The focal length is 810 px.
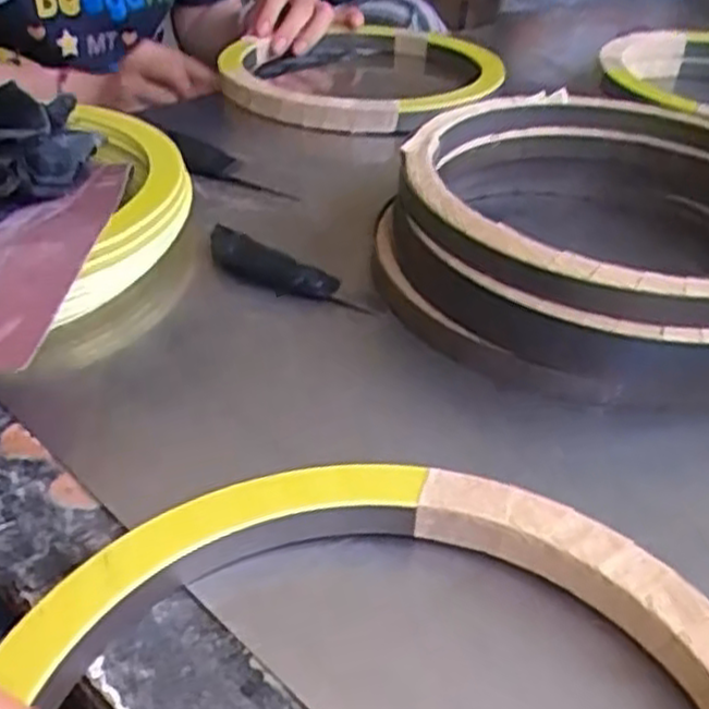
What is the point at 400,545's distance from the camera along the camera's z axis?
281 millimetres

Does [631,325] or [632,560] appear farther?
[631,325]

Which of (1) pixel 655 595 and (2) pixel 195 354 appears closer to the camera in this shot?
(1) pixel 655 595

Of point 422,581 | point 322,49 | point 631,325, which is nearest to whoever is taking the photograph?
point 422,581

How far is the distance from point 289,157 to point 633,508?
0.350m

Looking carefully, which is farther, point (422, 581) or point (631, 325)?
point (631, 325)

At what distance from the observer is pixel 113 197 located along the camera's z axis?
0.412 metres

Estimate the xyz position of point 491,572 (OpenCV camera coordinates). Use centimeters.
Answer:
(4.7, 7.4, 27.4)

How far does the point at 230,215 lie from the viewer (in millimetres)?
474

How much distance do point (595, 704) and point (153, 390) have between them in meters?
0.224

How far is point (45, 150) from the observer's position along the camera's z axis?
0.440 metres

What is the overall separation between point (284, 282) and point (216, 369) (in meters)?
0.063

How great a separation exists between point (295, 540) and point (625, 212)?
1.184ft

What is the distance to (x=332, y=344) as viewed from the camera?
1.264ft

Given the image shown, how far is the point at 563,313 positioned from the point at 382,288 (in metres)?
0.107

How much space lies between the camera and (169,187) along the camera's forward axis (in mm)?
420

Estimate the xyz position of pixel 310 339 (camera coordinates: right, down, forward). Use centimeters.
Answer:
(-2.1, -0.7, 39.0)

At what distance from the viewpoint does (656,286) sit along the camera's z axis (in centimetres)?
32.3

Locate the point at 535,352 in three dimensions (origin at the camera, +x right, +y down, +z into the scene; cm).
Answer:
(7.9, -0.1, 35.1)

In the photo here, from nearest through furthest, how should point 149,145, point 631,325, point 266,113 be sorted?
point 631,325 < point 149,145 < point 266,113

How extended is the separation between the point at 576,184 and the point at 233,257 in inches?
9.08

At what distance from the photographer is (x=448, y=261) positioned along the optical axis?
1.181ft

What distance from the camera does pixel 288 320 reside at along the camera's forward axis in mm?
401
